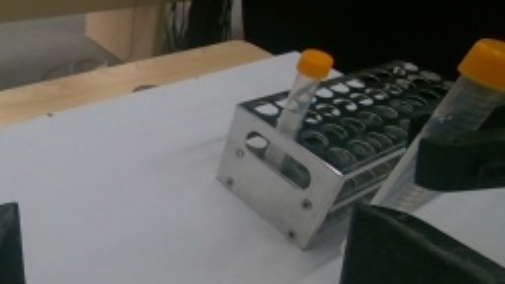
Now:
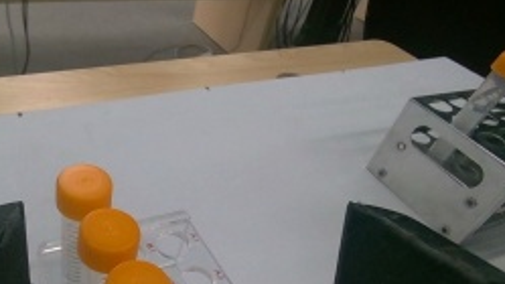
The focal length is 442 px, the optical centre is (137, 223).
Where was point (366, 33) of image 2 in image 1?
[243, 30]
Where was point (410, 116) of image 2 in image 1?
[241, 123]
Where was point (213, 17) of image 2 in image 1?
[104, 28]
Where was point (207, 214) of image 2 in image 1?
[40, 260]
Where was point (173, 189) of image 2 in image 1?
hidden
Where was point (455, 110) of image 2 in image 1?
[280, 112]
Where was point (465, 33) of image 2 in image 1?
[328, 23]
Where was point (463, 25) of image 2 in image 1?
[325, 15]
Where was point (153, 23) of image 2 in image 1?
[45, 41]
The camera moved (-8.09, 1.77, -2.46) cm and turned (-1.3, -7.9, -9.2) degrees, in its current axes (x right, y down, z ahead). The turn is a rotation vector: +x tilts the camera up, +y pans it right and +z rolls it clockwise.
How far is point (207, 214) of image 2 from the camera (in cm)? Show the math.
Match in image 1: (40, 260)
Lens distortion: small
With the camera's turn undone = (40, 260) rotated by (1.3, 7.9, 9.2) degrees = (98, 238)
Disparity in x = 98 - 207 = -109 px
Pixels from centre = 98 - 137 = -39 px
Depth = (focal length * move right - pixels from centre * move ahead) / disparity = (442 * (-8.09) - (-39) * (-2.46)) / (-109) = (-3575.78 - 95.94) / (-109) = -3671.72 / (-109) = 33.7 cm
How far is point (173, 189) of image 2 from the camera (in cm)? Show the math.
Match in image 1: hidden, so can't triangulate
Depth: about 34.8 cm
